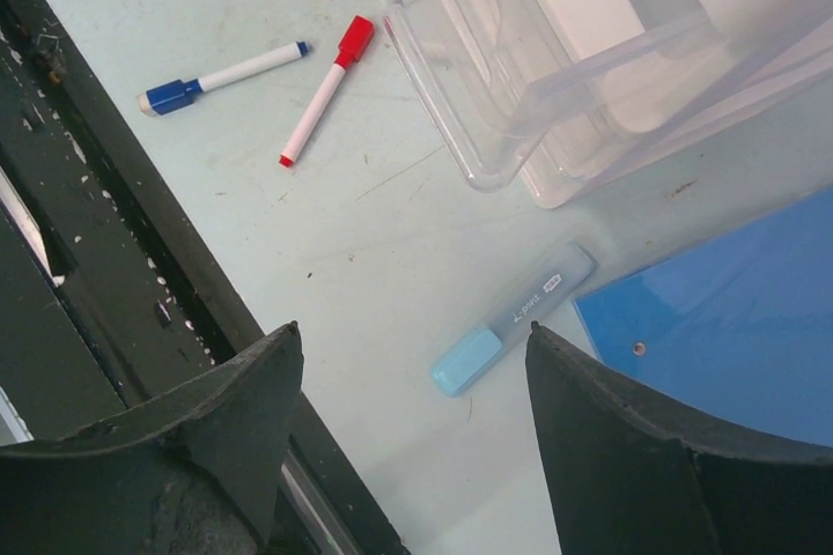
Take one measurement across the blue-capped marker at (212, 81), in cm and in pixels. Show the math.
Physical size: about 11.1 cm
Opposite edges: (140, 108), (306, 47)
Size in the image = sqrt((306 - 140)^2 + (108 - 47)^2) = 177 px
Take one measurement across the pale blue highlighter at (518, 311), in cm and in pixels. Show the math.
Physical size: about 11.7 cm
Opposite edges: (437, 383), (585, 253)
Size in the image = sqrt((585 - 437)^2 + (383 - 253)^2) = 197 px
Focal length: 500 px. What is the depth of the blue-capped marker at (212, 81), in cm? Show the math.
Distance = focal length * physical size / size in the image = 500 * 11.1 / 177 = 31.4 cm
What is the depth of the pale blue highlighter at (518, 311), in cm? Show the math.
Distance = focal length * physical size / size in the image = 500 * 11.7 / 197 = 29.7 cm
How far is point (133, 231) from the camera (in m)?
0.315
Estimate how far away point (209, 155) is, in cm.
31.7
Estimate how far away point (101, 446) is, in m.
0.063
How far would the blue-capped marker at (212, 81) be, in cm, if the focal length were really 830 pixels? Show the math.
Distance = focal length * physical size / size in the image = 830 * 11.1 / 177 = 52.1 cm
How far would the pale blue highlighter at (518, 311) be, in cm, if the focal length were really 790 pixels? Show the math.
Distance = focal length * physical size / size in the image = 790 * 11.7 / 197 = 46.9 cm
